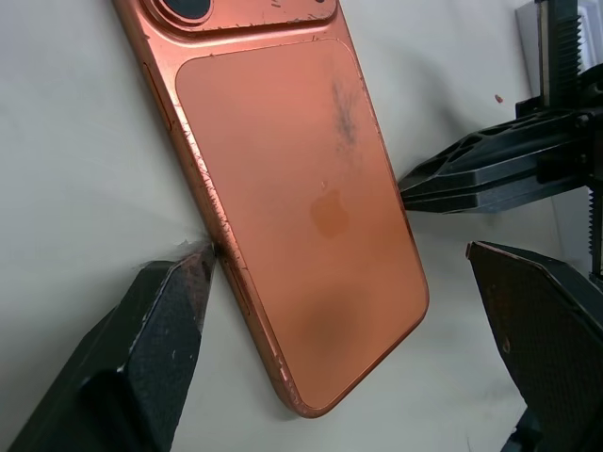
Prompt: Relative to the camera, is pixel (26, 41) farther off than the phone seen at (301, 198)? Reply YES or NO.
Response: NO

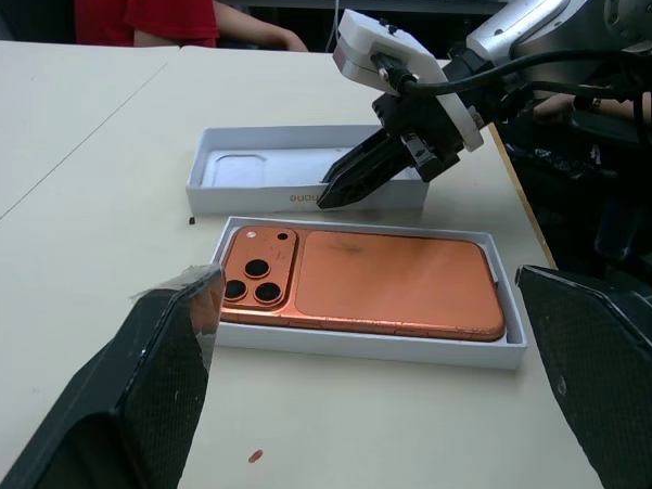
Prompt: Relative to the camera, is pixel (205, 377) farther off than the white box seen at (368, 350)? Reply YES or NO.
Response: NO

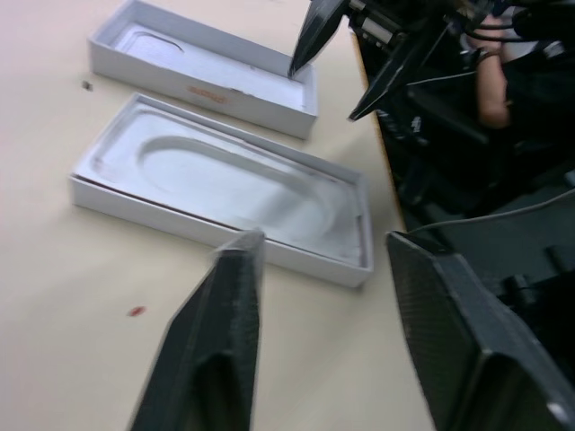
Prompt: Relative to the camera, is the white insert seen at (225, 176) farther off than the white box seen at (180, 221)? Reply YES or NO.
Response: YES

